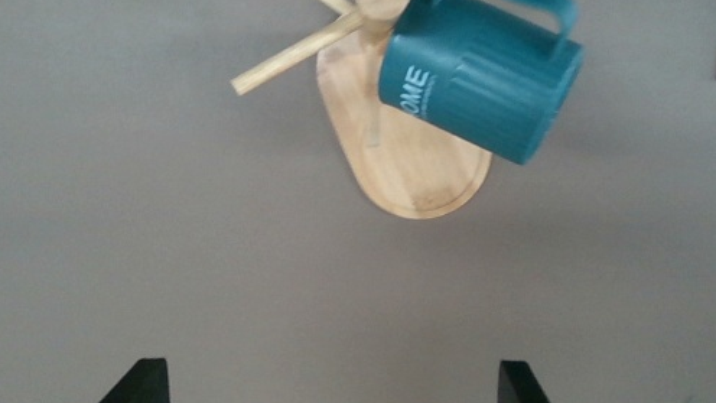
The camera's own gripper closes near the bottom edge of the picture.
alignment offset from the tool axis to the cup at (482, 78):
Right 7.1 centimeters; up 10.5 centimeters.
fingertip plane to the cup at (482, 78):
14.4 centimeters.
